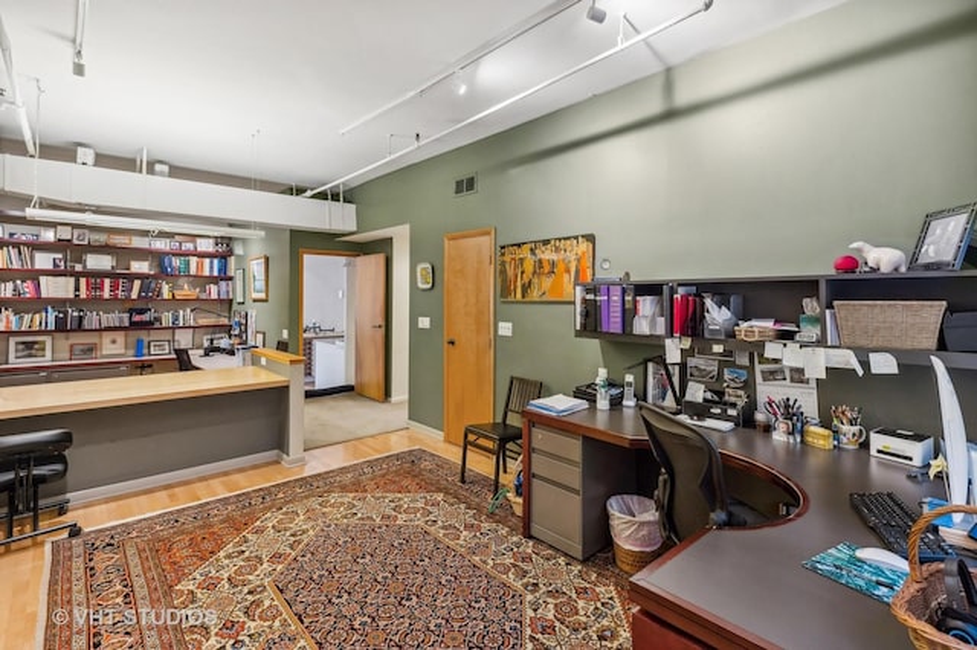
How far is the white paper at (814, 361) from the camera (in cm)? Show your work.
Opposite edges: (814, 347), (814, 379)
Actual span: about 14.7 cm
Span in the image = 379 - 347 = 32 px
Focal length: about 470 px
Distance from the camera = focal length * actual span / span in the image = 470 * 14.7 / 32 = 215.9 cm
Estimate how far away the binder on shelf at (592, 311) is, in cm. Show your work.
Opposite edges: (591, 285), (593, 332)
Actual span: about 30.8 cm
Span in the image = sqrt((593 - 591)^2 + (332 - 285)^2) = 47 px
Distance from the camera = focal length * actual span / span in the image = 470 * 30.8 / 47 = 308.0 cm
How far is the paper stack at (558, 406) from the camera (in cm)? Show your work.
Opposite edges: (527, 405), (588, 404)
Actual span: about 36.5 cm
Span in the image = sqrt((588 - 527)^2 + (405 - 404)^2) = 61 px
Distance from the camera = focal length * actual span / span in the image = 470 * 36.5 / 61 = 281.2 cm
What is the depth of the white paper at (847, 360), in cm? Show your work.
Opposite edges: (825, 359), (863, 369)
Actual span: about 17.8 cm
Span in the image = sqrt((863 - 825)^2 + (369 - 359)^2) = 39 px
Distance from the camera = focal length * actual span / span in the image = 470 * 17.8 / 39 = 214.5 cm
